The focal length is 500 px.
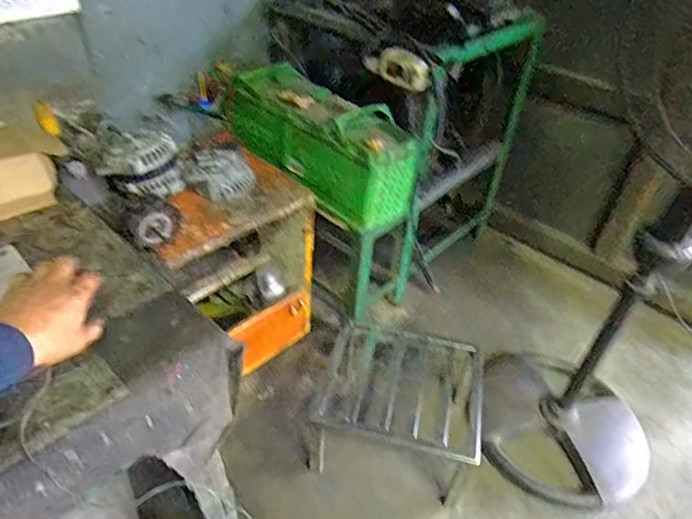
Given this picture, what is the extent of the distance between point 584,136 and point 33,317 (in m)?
1.726

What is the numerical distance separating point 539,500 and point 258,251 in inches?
35.51

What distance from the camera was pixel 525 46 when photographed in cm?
140.7

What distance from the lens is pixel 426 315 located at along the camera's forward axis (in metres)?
1.493

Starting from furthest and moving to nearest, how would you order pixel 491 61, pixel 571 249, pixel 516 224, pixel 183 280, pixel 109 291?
pixel 516 224, pixel 571 249, pixel 491 61, pixel 183 280, pixel 109 291

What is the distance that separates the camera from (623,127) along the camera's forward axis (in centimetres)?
165.8

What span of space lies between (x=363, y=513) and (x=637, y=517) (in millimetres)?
609

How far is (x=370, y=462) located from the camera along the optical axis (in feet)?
3.637

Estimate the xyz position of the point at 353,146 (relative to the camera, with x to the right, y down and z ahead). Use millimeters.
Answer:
(16, -250, 1103)

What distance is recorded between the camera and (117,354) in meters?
0.690

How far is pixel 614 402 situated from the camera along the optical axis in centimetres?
126.5

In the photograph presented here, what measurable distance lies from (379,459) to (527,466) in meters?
0.348

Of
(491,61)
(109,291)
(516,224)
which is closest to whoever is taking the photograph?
(109,291)

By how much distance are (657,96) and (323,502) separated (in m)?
1.550

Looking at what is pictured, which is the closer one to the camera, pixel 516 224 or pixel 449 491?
pixel 449 491

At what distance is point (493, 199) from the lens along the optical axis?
1833 millimetres

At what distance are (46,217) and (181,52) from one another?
0.585 meters

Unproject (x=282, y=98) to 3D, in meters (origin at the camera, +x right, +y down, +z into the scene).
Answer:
(-0.161, -0.409, 1.261)

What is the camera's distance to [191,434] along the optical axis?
28.32 inches

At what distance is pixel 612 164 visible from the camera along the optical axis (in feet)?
5.559

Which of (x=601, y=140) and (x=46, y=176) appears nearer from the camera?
(x=46, y=176)

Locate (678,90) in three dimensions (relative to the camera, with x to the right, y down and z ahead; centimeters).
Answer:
(102.6, -52.3, 153.6)

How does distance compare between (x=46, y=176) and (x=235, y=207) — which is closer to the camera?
(x=46, y=176)
